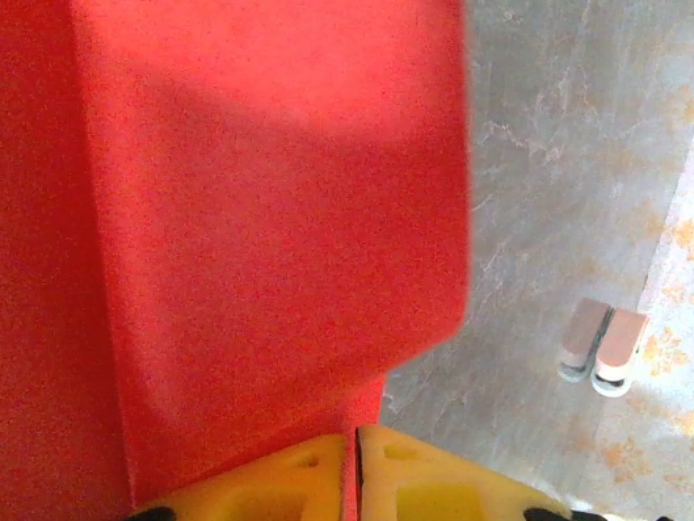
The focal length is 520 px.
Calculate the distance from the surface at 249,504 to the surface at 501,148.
10.2 cm.
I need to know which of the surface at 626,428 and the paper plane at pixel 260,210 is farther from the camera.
The surface at 626,428.
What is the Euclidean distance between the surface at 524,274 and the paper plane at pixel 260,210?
13.3 cm.
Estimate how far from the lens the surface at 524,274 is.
17.7 cm.
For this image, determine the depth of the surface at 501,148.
13.1 cm.
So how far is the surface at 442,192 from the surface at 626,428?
63.7 cm.
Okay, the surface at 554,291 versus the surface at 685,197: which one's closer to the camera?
The surface at 554,291.
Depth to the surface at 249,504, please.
7.0 cm.
